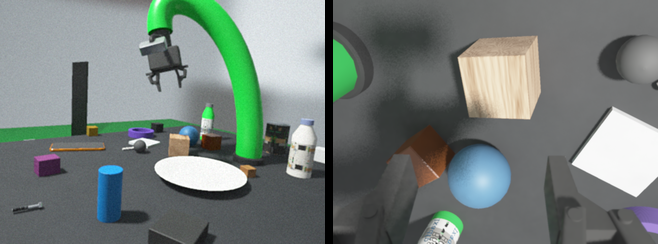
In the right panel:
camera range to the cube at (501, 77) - 25.6 centimeters.
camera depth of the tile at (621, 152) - 31.5 centimeters.
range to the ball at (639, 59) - 23.6 centimeters.
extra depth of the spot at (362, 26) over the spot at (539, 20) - 5.8 centimeters.
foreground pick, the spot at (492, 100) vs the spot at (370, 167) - The spot at (492, 100).
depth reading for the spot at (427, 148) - 36.0 centimeters.
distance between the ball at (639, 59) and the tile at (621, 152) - 11.4 centimeters.
